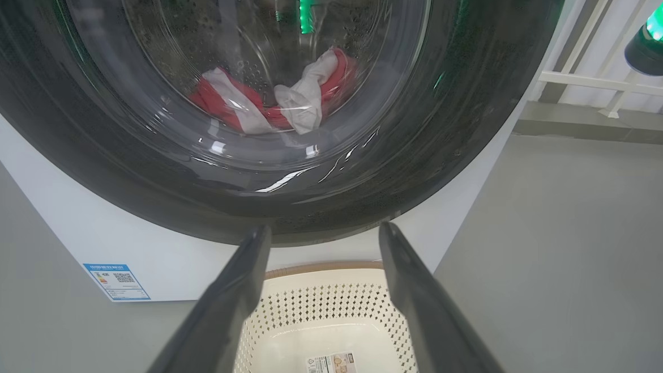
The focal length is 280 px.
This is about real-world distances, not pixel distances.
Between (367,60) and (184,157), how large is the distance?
24.0 cm

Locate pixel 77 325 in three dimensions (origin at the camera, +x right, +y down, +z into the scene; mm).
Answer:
(-461, 253, 457)

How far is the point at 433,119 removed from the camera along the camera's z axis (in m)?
0.267

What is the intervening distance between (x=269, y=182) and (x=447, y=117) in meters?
0.199

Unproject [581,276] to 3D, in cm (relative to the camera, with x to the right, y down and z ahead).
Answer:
(58.5, 21.0, 62.6)

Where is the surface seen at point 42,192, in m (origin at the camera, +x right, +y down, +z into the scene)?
(-0.362, 0.007, 0.313)

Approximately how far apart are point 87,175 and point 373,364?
18.81 inches

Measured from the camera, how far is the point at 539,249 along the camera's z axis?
0.683 meters

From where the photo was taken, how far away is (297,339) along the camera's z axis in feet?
1.529

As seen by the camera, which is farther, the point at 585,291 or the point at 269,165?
the point at 585,291

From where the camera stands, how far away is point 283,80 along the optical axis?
377 millimetres

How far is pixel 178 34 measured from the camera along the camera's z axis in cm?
32.4

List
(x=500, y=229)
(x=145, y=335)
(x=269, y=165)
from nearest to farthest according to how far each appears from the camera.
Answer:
(x=269, y=165) < (x=145, y=335) < (x=500, y=229)

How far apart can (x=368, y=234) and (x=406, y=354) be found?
19.8 centimetres

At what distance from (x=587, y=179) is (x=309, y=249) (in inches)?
42.46

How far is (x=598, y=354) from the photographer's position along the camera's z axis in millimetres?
487

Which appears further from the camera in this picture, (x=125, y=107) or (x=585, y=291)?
(x=585, y=291)

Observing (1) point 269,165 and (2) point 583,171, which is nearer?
(1) point 269,165

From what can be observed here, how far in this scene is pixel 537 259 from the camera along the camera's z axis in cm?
65.7

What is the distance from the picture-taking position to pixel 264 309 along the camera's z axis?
0.442 m

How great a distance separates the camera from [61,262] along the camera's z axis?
0.549m

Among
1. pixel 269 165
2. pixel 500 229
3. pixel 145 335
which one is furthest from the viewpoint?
pixel 500 229

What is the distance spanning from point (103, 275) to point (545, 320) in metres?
0.821
